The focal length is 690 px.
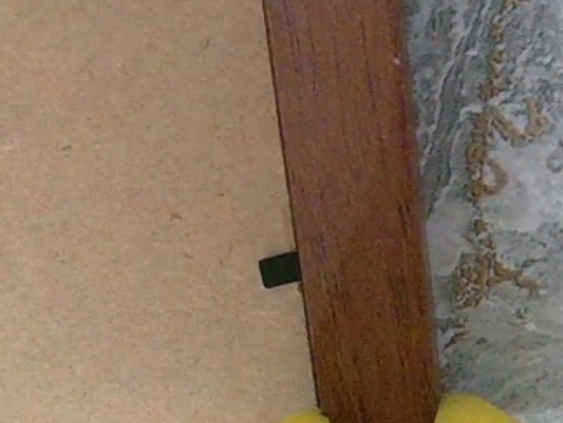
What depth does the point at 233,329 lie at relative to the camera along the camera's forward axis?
0.344ft

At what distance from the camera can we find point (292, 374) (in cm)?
10.5

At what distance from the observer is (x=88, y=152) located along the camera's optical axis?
10.3 centimetres

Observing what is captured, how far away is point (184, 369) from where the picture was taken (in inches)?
4.27

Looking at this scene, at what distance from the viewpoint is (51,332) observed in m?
0.112

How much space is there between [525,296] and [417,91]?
0.108ft

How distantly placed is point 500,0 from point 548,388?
56 millimetres

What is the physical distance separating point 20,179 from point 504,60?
72 millimetres

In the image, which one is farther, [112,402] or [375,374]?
[112,402]

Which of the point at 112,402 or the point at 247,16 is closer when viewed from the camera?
the point at 247,16

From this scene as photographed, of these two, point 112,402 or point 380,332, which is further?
point 112,402

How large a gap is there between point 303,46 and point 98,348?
58mm

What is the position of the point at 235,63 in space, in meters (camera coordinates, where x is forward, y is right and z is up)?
(0.095, -0.006, 0.020)

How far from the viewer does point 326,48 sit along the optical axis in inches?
3.33

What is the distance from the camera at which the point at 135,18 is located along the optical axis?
97 mm

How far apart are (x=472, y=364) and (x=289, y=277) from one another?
0.098ft

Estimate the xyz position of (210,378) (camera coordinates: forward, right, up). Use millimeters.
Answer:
(108, -11, -25)

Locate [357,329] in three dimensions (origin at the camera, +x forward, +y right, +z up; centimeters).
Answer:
(9.2, 1.0, -1.6)

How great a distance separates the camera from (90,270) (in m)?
0.108

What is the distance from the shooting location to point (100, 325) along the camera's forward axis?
110 mm

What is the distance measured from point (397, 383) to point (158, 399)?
0.131ft
